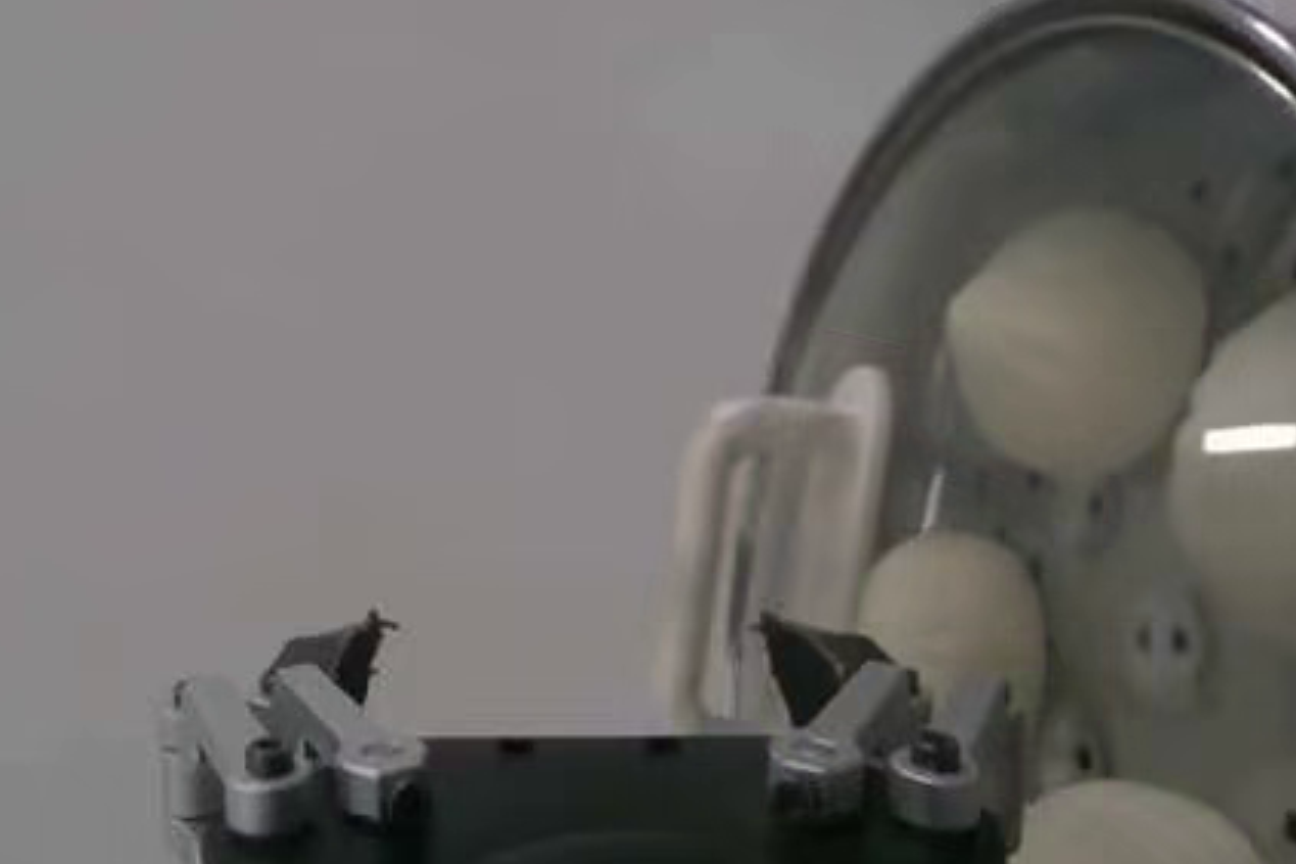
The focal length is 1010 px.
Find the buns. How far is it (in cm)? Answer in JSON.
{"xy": [1073, 338], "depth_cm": 26.4}
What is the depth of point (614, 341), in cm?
61.8
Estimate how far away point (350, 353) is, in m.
0.592
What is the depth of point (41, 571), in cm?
53.7
